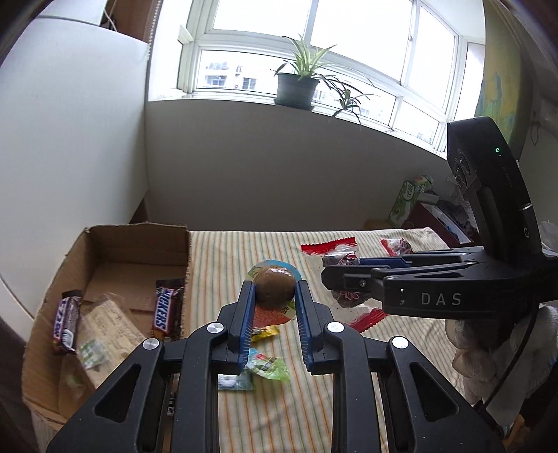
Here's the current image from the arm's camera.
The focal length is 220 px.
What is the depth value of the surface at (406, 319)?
It's roughly 0.258 m from the lens.

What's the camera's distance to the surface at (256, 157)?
Around 0.693 m.

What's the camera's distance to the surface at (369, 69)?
It's roughly 1.130 m from the lens.

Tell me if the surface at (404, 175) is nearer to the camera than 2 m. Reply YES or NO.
YES

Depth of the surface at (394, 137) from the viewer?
It's about 0.735 m away.

